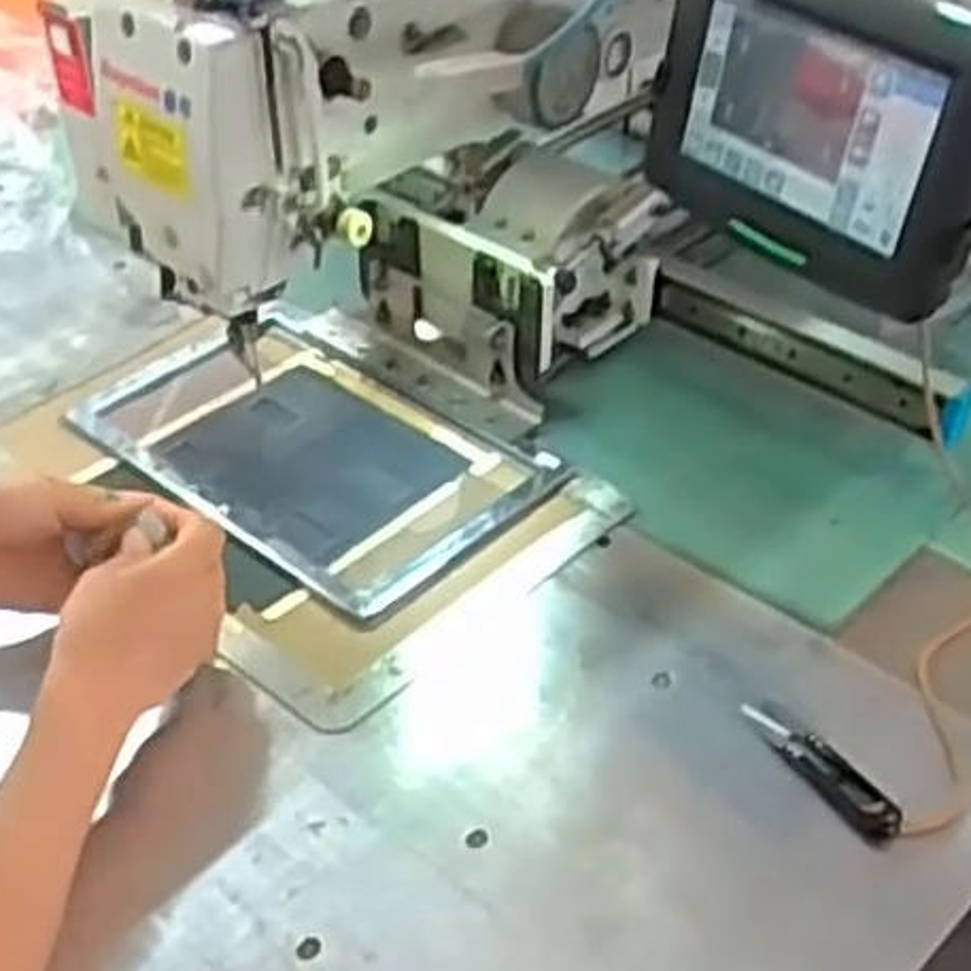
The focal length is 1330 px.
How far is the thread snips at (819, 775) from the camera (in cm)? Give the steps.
Edges: (749, 704), (895, 838)
True span ≈ 10.1 cm
Span in pixels = √((895 - 749)² + (838 - 704)²) = 198 px
Depth = focal length × true span / span in pixels = 1330 × 10.1 / 198 = 67.8 cm
